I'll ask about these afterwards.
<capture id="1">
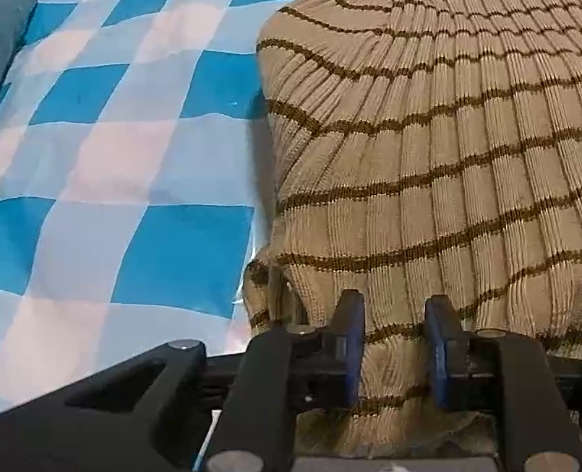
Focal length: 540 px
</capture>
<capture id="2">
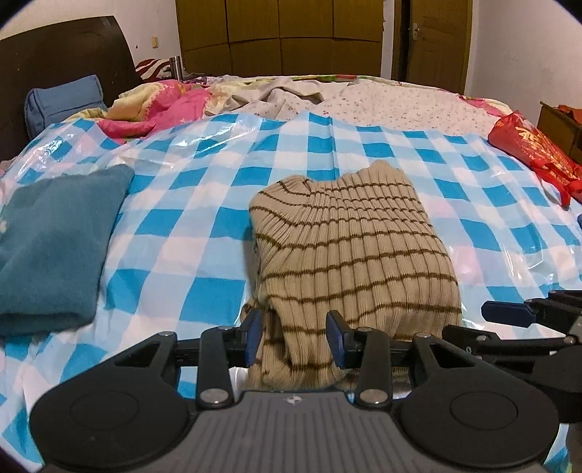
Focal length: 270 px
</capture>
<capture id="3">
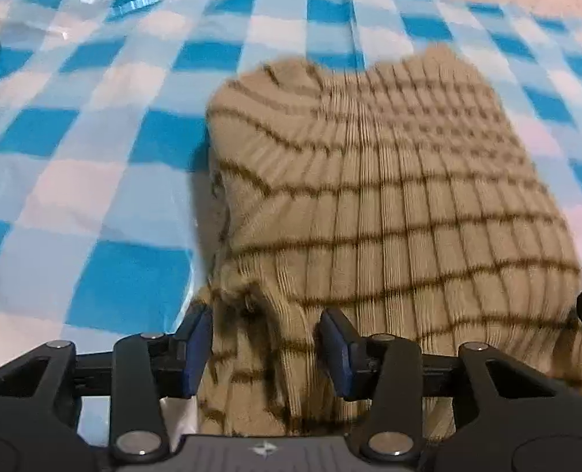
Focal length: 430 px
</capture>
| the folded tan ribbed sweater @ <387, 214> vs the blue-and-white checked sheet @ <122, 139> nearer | The folded tan ribbed sweater. |
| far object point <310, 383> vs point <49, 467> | Point <310, 383>. |
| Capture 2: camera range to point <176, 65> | 117 centimetres. |
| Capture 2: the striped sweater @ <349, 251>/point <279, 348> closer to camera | Point <279, 348>. |
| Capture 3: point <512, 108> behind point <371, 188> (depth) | 14 centimetres. |
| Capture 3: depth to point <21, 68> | 33 centimetres. |
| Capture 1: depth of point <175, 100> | 30 centimetres. |
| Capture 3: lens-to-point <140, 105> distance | 29 centimetres. |
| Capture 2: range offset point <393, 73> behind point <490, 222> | 190 centimetres. |
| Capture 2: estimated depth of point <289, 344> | 19 centimetres. |
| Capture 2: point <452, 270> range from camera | 22 centimetres. |
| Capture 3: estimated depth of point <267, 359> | 17 centimetres. |
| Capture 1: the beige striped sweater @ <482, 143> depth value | 18 centimetres. |
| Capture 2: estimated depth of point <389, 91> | 85 centimetres. |
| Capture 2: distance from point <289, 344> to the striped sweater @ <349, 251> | 10 centimetres. |
